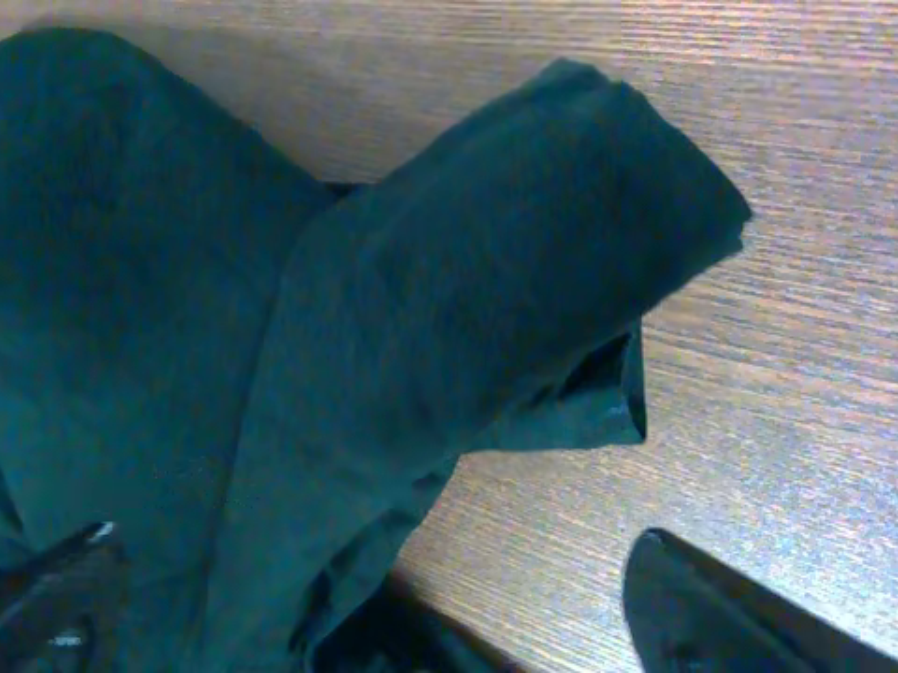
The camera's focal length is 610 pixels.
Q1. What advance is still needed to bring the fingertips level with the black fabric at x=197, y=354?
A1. approximately 15.1 centimetres

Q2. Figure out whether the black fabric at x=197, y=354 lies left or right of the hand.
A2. left

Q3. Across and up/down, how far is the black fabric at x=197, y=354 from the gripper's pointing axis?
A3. left 7.5 centimetres, down 4.0 centimetres

